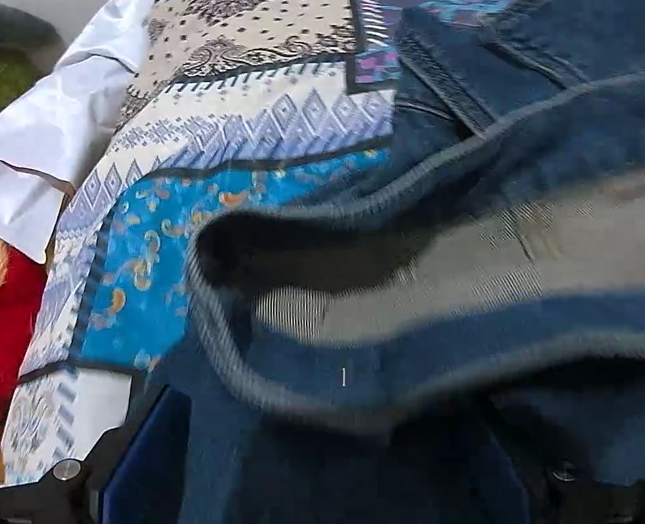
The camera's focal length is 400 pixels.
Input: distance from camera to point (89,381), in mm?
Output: 149 millimetres or so.
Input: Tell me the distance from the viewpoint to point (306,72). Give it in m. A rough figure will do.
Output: It's 0.25 metres away.
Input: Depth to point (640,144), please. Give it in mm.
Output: It's roughly 124 millimetres from the lens.
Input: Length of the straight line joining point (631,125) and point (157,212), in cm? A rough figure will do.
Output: Around 24 centimetres, point to point.
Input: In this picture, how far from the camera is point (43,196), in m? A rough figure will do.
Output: It's about 0.28 metres away.
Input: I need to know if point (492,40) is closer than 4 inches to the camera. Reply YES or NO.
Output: NO.
